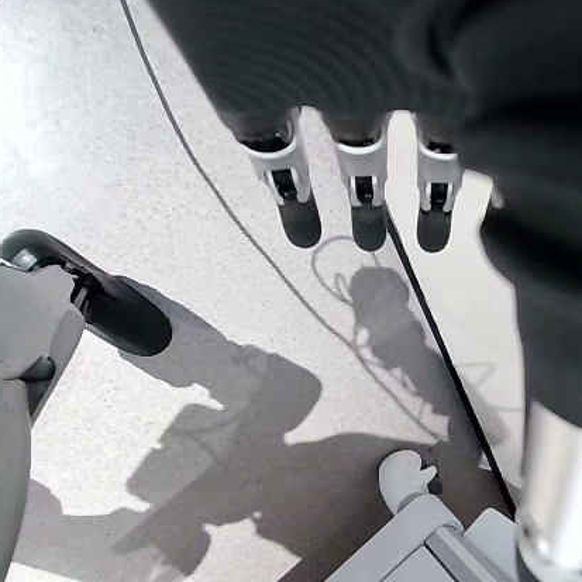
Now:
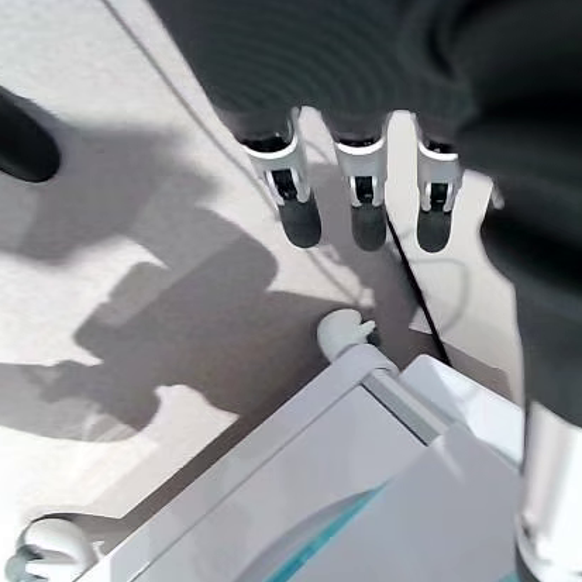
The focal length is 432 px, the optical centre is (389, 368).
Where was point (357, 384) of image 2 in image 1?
[420, 544]
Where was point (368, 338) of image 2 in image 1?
[429, 486]
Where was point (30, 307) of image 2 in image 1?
[121, 464]
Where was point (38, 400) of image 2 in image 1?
[110, 553]
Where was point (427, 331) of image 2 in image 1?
[492, 476]
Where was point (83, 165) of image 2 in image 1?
[188, 340]
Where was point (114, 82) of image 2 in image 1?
[223, 274]
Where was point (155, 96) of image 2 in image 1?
[255, 282]
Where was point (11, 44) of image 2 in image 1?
[145, 251]
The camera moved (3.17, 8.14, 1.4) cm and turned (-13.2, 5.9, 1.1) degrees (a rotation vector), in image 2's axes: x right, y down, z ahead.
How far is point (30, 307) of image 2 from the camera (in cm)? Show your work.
Match in image 1: (121, 464)
Lens distortion: too large to triangulate
Estimated depth ≈ 58.1 cm
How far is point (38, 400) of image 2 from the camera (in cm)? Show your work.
Match in image 1: (110, 553)
Lens distortion: too large to triangulate
Estimated depth ≈ 62.8 cm
